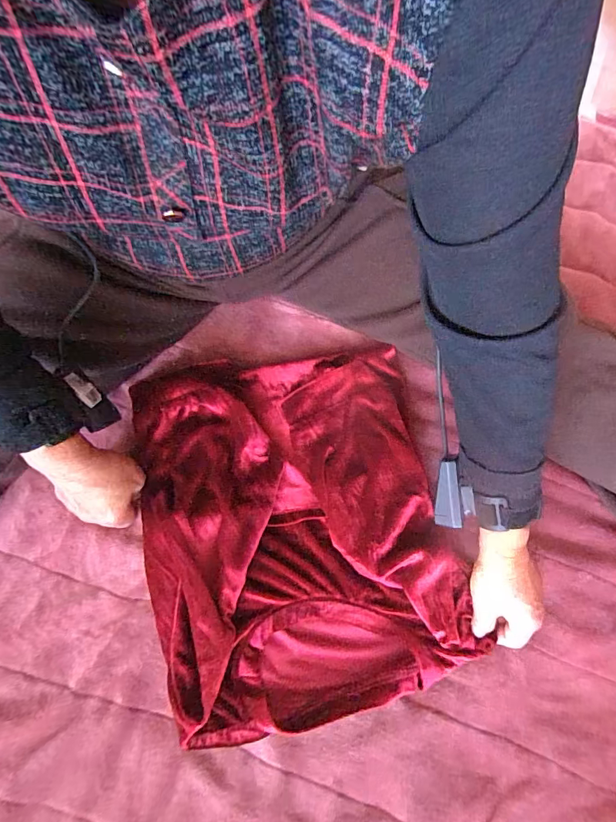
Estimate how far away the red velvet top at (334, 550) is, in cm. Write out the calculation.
Edge pixels: (214, 366), (306, 732)
Physical span ≈ 41.4 cm
Span in the image = √((306 − 214)² + (732 − 366)²) = 377 px
Focal length ≈ 420 px
Distance from the camera = focal length × physical span / span in the image = 420 × 41.4 / 377 = 46.1 cm
